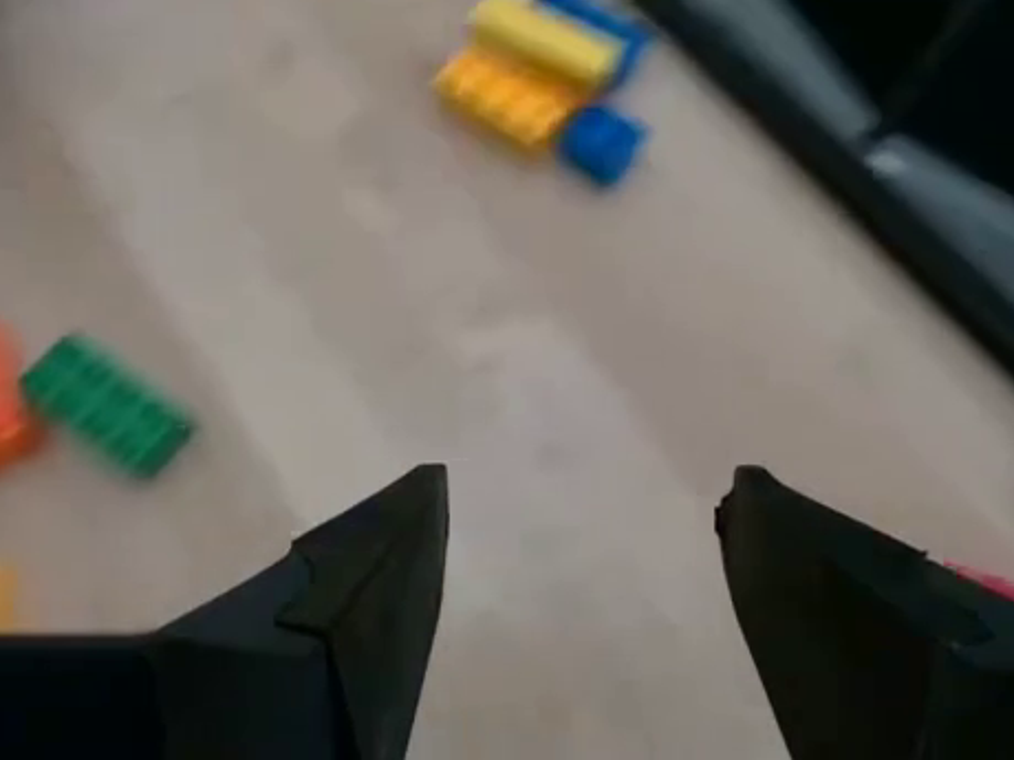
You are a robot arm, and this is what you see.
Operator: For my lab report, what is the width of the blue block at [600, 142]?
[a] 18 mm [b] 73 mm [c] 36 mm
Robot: [c]
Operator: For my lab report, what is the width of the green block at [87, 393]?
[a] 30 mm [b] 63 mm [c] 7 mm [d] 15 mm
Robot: [a]
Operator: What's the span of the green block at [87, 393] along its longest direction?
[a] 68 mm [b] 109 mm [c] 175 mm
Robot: [a]
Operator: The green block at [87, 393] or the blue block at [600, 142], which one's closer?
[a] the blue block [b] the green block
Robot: [b]
